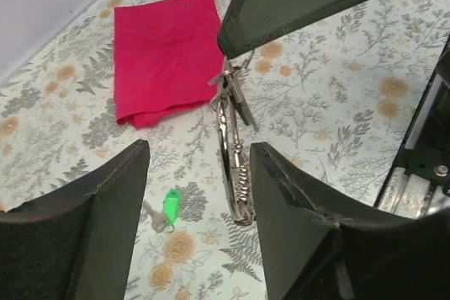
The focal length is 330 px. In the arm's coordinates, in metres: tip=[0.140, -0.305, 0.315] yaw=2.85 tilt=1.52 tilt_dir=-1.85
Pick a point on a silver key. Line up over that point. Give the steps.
Silver key: pixel (159, 221)
Spot straight below the gripper: (243, 273)
Error right in the image ~ -0.110 m
Error up in the image ~ 0.068 m
Image right, in the arm's axes = (cos(yaw), sin(yaw)) = (cos(2.85), sin(2.85)) = (-0.958, 0.287)
Image up, in the arm's axes = (-sin(yaw), cos(yaw)) = (-0.287, -0.958)
Move = error right * image right + error up * image up = -0.110 * (-0.958, 0.287) + 0.068 * (-0.287, -0.958) = (0.086, -0.097) m
New position = tip + move = (0.140, -0.305) + (0.086, -0.097) = (0.226, -0.402) m
Distance to move = sqrt(0.086**2 + (-0.097)**2) = 0.130 m
Lined up to begin with (within 0.02 m)? 0.130 >= 0.02, so no
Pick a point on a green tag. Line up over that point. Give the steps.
Green tag: pixel (172, 200)
Spot straight below the gripper: (243, 273)
Error right in the image ~ -0.092 m
Error up in the image ~ 0.095 m
Image right, in the arm's axes = (cos(yaw), sin(yaw)) = (cos(2.85), sin(2.85)) = (-0.958, 0.287)
Image up, in the arm's axes = (-sin(yaw), cos(yaw)) = (-0.287, -0.958)
Move = error right * image right + error up * image up = -0.092 * (-0.958, 0.287) + 0.095 * (-0.287, -0.958) = (0.061, -0.117) m
New position = tip + move = (0.140, -0.305) + (0.061, -0.117) = (0.201, -0.422) m
Distance to move = sqrt(0.061**2 + (-0.117)**2) = 0.132 m
Lined up to begin with (within 0.02 m)? 0.132 >= 0.02, so no
